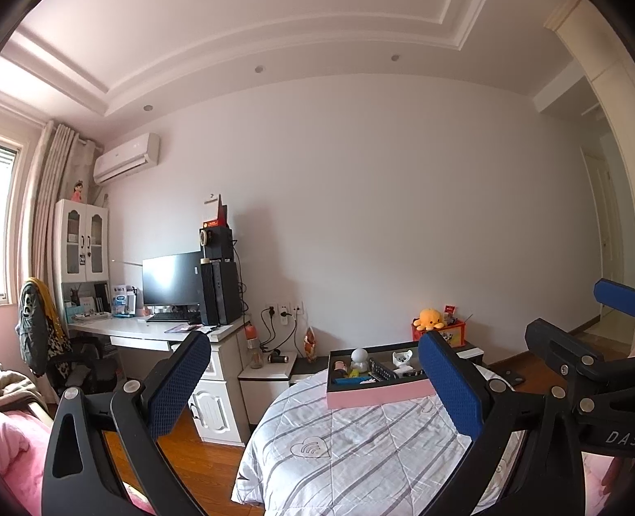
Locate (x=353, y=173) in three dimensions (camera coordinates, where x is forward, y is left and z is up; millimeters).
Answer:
(1689, -253, 591)

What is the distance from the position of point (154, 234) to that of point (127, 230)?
0.36 meters

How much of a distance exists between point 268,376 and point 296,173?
1.34 meters

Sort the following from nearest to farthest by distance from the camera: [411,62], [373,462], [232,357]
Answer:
[373,462]
[232,357]
[411,62]

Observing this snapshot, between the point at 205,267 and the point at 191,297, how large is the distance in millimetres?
355

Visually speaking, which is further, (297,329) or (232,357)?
(297,329)

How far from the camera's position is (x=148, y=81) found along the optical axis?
1341 millimetres

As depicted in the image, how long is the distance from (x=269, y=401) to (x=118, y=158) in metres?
2.36

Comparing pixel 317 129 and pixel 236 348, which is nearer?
pixel 236 348

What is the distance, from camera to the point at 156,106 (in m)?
1.63

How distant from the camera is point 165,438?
1.08 m

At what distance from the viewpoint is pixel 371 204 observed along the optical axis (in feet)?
5.48

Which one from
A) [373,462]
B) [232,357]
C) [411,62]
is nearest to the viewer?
[373,462]

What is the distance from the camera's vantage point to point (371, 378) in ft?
1.87

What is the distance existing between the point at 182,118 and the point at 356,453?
2.53 m

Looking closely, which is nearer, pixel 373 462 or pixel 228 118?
pixel 373 462

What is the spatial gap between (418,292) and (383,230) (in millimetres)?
487

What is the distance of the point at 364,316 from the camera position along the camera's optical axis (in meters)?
1.63

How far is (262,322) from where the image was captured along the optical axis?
1654 millimetres

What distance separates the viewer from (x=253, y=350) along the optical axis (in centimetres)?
138.2

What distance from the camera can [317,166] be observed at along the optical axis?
1.71 metres

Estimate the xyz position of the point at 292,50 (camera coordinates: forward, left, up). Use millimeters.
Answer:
(1386, 177, 1526)

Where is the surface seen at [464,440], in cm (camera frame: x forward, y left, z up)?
(28.0, -24.6, -30.2)
